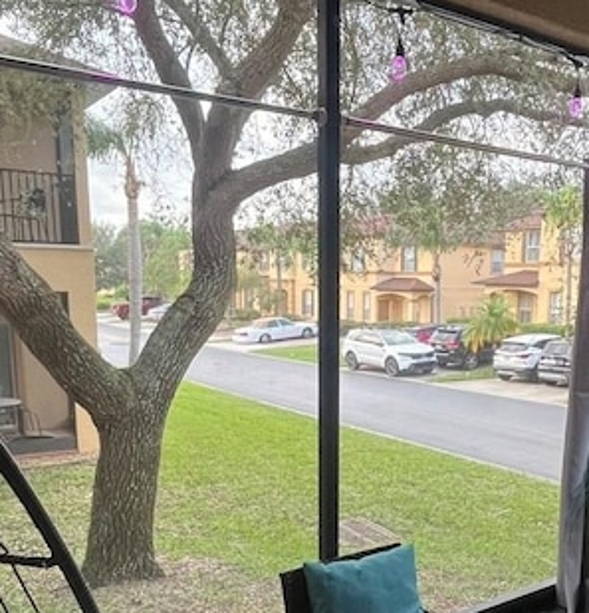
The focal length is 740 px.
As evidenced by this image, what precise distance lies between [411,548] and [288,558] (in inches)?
30.5

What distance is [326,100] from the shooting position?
2430mm

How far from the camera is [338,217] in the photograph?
8.02 feet

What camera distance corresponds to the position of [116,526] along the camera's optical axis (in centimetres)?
278

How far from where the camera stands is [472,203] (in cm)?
307

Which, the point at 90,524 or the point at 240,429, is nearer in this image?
the point at 90,524

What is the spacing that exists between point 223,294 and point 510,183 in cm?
125

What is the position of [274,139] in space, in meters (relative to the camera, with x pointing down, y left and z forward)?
(-0.56, 0.06, 2.71)

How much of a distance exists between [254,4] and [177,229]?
0.78m

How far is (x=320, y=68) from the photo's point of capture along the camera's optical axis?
8.04ft

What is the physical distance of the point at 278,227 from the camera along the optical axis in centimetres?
278

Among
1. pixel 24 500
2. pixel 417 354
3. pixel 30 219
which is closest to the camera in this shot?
pixel 24 500

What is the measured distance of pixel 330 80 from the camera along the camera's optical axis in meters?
2.43

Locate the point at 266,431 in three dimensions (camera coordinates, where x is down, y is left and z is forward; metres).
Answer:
(0.54, 0.11, 3.17)

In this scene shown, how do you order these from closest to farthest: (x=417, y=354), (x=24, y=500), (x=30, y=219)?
(x=24, y=500)
(x=30, y=219)
(x=417, y=354)

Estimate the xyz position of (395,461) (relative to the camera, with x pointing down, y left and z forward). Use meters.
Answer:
(0.73, -0.48, 3.41)

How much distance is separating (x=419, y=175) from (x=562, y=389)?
1.12m

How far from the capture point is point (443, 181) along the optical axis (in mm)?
3005

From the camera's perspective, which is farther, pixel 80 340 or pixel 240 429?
pixel 240 429

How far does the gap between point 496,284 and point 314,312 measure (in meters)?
1.08

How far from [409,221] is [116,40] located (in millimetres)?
1197

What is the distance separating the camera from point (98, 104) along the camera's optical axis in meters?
2.52
